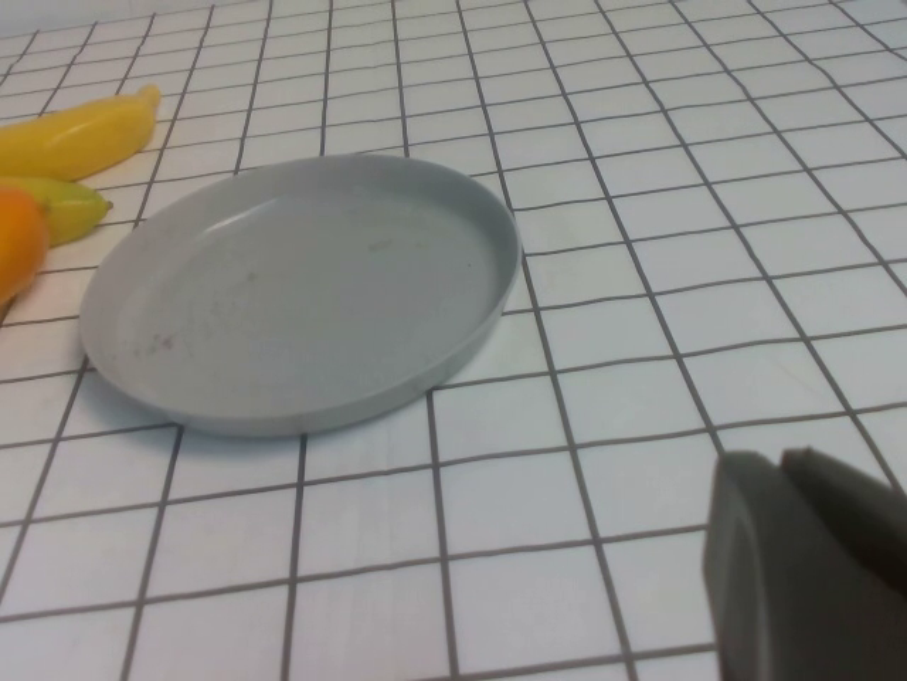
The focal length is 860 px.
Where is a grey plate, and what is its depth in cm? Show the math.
Position in the image: (299, 291)
Edge pixels: (84, 345), (520, 248)
Span in pixels = √((520 - 84)² + (345 - 248)²) = 447 px
Physical span ≈ 18.7 cm
Depth = focal length · physical span / span in pixels = 860 · 18.7 / 447 = 36.0 cm
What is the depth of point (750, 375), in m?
0.323
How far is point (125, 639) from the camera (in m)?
0.266
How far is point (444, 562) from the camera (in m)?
0.274
